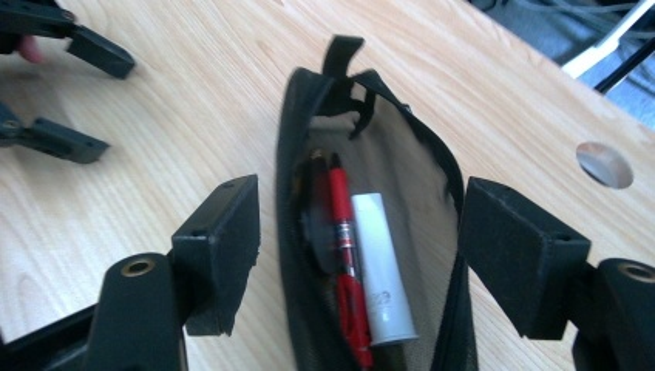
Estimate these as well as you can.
[request] Which is the far one, the spot at (376, 31) or the red pen at (345, 232)?
A: the spot at (376, 31)
B: the red pen at (345, 232)
[reply] A
[request] Give me the depth of the spot at (422, 353).
A: 20 inches
B: 8 inches
C: 34 inches
D: 12 inches
[reply] B
[request] How far from the spot at (471, 325) is the red pen at (345, 232)?
A: 9 inches
B: 4 inches
C: 6 inches
[reply] B
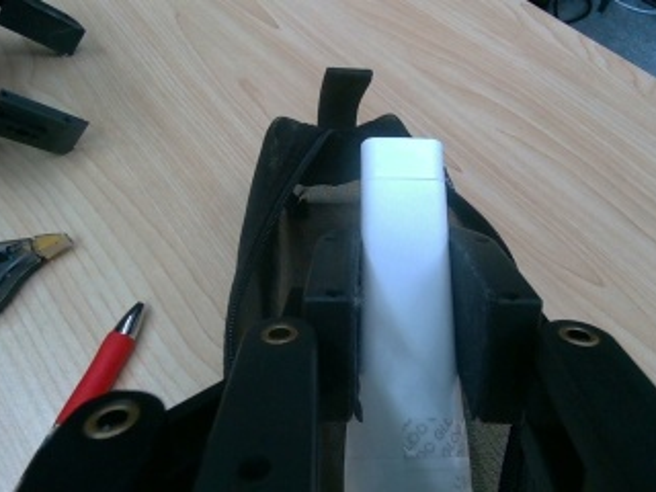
[request] Which is the far one, the open black pencil case at (277, 216) or the white eraser at (400, 308)?
A: the white eraser
B: the open black pencil case
[reply] B
[request] Give me the depth of the spot at (308, 206).
A: 3 inches
B: 1 inch
C: 5 inches
D: 9 inches
[reply] D
[request] How far from the open black pencil case at (277, 216) is the spot at (318, 185)?
A: 5 inches
B: 8 inches
C: 13 inches
D: 3 inches
[reply] D
